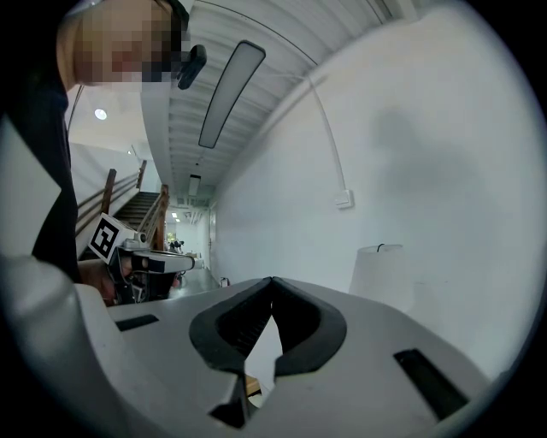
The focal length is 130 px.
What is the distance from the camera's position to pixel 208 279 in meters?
3.089

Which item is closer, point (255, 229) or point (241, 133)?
point (255, 229)

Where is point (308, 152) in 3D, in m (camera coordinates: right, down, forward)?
(0.249, -0.442, 0.833)

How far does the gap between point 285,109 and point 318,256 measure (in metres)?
1.348

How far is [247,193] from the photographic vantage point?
5.274 feet

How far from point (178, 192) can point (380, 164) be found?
4.593m

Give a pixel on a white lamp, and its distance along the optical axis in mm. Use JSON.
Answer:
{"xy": [379, 275], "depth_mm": 262}

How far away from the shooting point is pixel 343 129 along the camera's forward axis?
61.4 cm

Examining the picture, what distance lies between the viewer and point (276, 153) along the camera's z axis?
114.5 cm

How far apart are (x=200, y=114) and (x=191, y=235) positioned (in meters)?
4.400

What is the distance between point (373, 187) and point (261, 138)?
137.8 cm

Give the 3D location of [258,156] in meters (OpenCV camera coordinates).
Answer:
(-0.167, -0.696, 1.442)

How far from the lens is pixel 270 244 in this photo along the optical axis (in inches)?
44.69

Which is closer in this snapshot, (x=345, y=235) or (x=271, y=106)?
(x=345, y=235)

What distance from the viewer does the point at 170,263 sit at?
0.538 ft

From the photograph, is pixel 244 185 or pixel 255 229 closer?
pixel 255 229

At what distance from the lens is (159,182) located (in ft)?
11.945

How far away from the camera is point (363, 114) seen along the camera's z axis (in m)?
0.503
